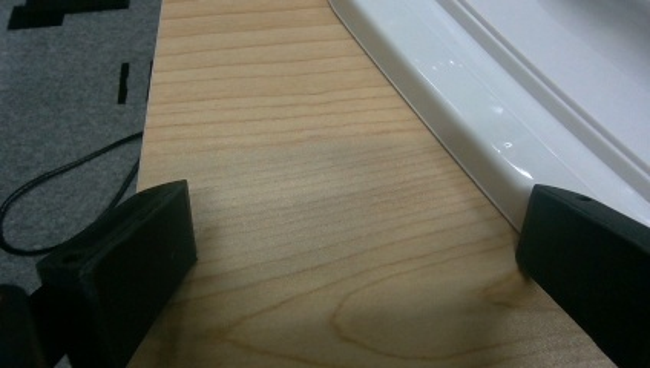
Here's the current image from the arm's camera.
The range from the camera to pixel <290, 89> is twelve centimetres.
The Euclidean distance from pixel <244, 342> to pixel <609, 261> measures nine centimetres.
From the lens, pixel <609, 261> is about seven centimetres away.
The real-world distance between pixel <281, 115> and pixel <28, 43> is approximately one hundred twenty-four centimetres.
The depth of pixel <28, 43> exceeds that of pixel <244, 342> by eighty-six centimetres.
